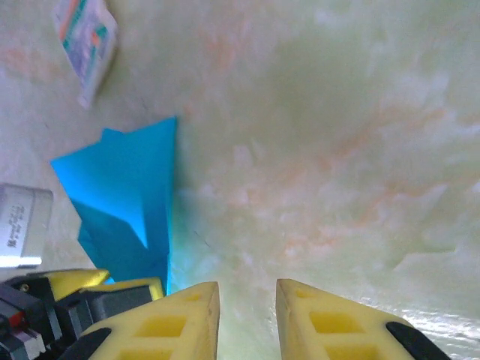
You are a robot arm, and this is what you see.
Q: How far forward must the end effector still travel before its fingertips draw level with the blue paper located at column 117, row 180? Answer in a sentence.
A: Counting only the direction the gripper points, the blue paper located at column 117, row 180 is ahead of the jaw tips by 0.121 metres.
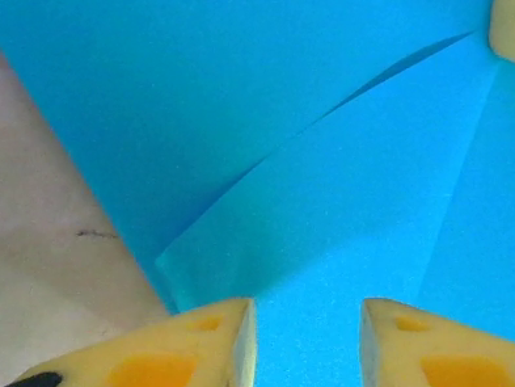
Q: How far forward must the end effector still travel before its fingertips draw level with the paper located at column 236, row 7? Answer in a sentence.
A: Counting only the direction the gripper points, the paper located at column 236, row 7 is ahead of the jaw tips by 0.025 metres.
